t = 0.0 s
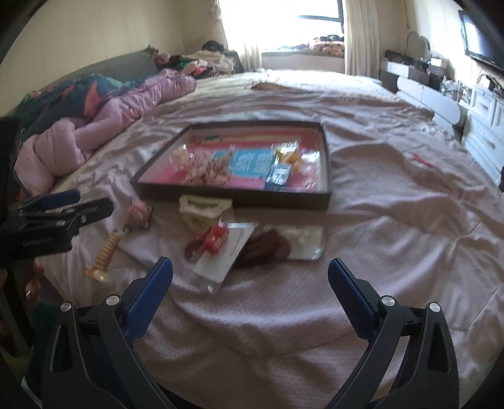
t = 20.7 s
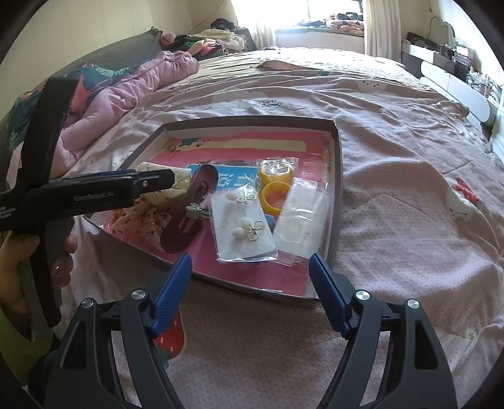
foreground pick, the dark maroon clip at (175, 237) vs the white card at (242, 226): the white card
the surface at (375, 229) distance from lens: 15.8 cm
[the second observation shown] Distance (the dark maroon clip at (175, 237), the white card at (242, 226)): 7.7 cm
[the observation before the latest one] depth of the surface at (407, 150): 29.5 cm
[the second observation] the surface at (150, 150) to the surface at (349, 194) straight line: 32.0 cm
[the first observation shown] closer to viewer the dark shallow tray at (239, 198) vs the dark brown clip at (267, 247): the dark brown clip
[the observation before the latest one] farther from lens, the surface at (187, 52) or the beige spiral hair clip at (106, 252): the surface at (187, 52)
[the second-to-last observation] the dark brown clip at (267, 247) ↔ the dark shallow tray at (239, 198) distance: 8.2 cm
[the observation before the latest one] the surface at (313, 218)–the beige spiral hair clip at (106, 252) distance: 26.8 cm
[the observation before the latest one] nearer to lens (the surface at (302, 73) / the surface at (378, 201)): the surface at (378, 201)
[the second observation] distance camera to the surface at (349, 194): 18.9 cm
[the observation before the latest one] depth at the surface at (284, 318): 13.3 cm
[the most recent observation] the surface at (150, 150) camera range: 30.5 cm
